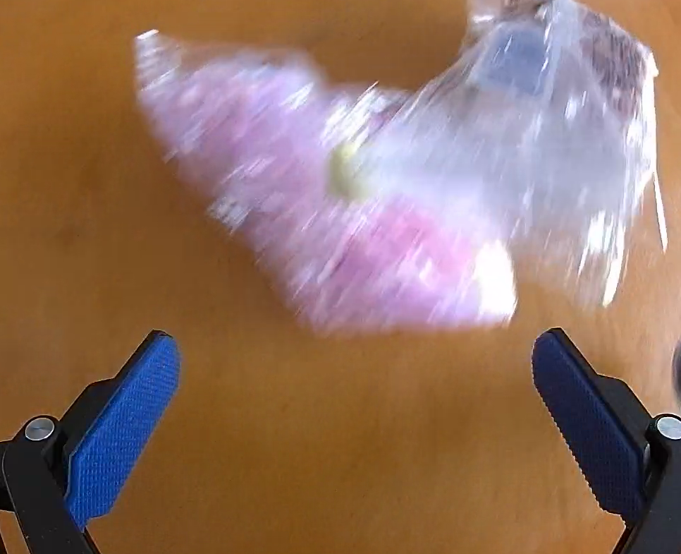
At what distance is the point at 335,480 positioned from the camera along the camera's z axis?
13.7 centimetres

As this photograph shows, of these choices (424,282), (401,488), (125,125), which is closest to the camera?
(424,282)

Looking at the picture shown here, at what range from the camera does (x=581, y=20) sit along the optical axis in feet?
0.45

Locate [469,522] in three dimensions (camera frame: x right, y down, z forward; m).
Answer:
(0.045, 0.090, 0.135)

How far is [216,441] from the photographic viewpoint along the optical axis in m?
0.14

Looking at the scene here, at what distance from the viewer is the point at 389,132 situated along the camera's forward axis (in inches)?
4.00

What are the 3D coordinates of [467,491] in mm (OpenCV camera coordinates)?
(44, 78, 138)

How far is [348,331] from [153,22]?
17.4cm

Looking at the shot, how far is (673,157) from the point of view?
0.593 ft

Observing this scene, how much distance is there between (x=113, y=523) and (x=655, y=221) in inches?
10.45

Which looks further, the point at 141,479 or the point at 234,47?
the point at 234,47

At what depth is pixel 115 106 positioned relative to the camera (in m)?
0.16

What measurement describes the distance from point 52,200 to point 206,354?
9.3 centimetres

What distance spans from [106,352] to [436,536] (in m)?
0.13

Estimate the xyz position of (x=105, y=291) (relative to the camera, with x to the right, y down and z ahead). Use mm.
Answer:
(-87, 7, 145)

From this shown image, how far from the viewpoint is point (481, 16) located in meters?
0.16

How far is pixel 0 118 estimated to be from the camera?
15.8cm

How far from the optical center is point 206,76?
125mm

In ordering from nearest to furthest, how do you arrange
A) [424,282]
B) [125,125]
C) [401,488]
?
[424,282]
[401,488]
[125,125]

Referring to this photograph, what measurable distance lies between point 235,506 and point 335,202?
0.11 m

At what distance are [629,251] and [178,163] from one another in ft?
0.64

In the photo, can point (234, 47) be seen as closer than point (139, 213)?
No
